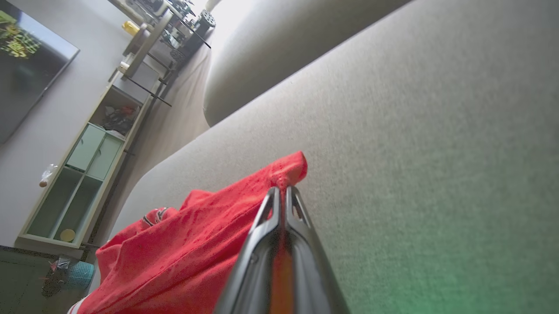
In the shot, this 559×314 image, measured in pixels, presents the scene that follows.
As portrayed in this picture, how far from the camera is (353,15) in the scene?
336mm

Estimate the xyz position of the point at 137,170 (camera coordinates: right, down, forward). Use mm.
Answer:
(-1272, -38, 1920)

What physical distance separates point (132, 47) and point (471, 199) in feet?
10.375

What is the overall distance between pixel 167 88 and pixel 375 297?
3.110 meters

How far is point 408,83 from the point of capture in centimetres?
14.1

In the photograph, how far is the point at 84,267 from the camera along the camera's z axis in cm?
156.5

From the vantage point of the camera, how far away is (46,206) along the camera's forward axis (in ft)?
5.249

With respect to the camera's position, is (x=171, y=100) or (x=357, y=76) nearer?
(x=357, y=76)

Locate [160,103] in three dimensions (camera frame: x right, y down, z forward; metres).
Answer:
(-1.416, -0.846, 2.534)

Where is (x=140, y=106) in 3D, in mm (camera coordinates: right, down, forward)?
(-1484, -732, 2280)

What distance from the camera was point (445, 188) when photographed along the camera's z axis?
0.338ft

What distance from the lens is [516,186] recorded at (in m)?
0.087

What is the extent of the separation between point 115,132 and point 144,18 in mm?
1533

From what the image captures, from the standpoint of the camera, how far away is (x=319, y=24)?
361mm

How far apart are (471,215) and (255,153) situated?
0.172 m

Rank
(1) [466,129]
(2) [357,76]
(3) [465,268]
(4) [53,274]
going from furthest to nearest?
(4) [53,274]
(2) [357,76]
(1) [466,129]
(3) [465,268]

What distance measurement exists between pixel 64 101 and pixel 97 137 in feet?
2.079

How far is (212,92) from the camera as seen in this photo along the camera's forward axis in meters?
0.525

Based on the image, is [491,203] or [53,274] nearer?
[491,203]

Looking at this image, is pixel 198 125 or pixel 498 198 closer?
pixel 498 198

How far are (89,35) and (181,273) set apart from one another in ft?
11.342

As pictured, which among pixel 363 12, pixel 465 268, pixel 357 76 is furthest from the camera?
pixel 363 12

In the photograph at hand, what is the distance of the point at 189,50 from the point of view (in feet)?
8.210
